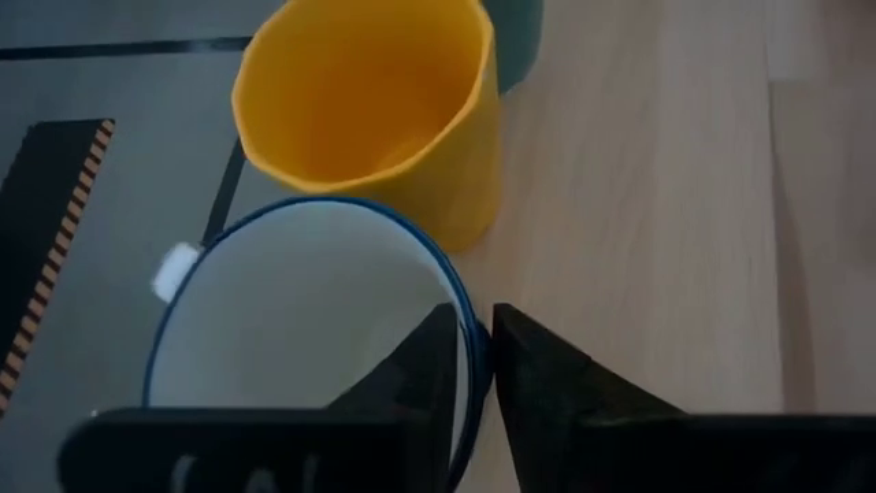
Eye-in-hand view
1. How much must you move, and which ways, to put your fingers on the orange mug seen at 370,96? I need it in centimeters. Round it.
4 to the left, 5 up, 10 forward
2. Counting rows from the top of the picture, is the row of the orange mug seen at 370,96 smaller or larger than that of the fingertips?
smaller
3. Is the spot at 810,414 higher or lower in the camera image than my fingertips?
lower
